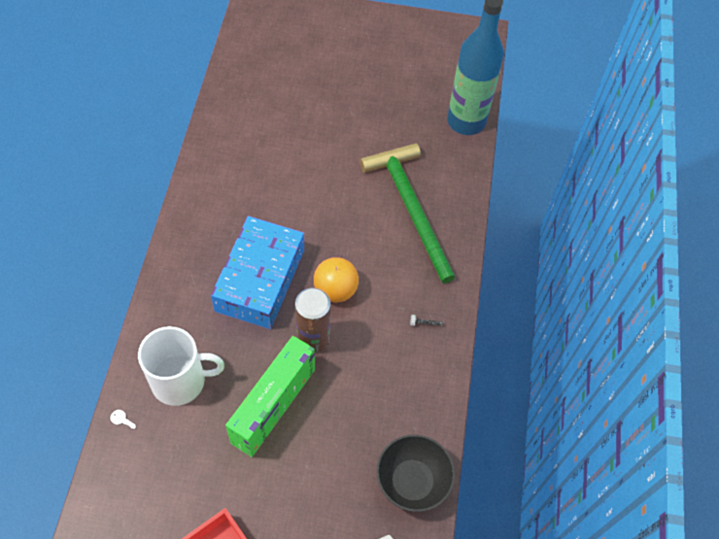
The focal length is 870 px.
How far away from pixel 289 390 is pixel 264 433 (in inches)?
2.97

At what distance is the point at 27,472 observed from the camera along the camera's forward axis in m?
2.046

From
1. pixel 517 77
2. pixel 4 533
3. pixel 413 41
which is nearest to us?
pixel 413 41

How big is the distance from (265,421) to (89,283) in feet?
3.846

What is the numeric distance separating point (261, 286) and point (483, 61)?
0.538 metres

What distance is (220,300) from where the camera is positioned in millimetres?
1406

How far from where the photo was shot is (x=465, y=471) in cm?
209.0

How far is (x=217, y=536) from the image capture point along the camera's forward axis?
1269 millimetres

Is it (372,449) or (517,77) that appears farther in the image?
(517,77)

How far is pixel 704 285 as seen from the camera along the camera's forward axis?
2.374 meters

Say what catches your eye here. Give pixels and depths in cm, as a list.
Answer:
- bottle (477, 72): 150.8 cm
- can (313, 318): 130.8 cm
- box (271, 396): 129.2 cm

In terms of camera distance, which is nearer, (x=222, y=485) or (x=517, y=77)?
(x=222, y=485)

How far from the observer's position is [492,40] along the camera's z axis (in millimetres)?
1469

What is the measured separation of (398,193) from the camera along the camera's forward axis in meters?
1.585

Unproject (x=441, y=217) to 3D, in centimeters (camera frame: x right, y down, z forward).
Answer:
(14.8, -9.4, 156.4)

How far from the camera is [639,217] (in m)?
1.427

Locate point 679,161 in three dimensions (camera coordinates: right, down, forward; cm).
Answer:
(94.8, -31.9, 258.0)

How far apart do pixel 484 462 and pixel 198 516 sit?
986 millimetres
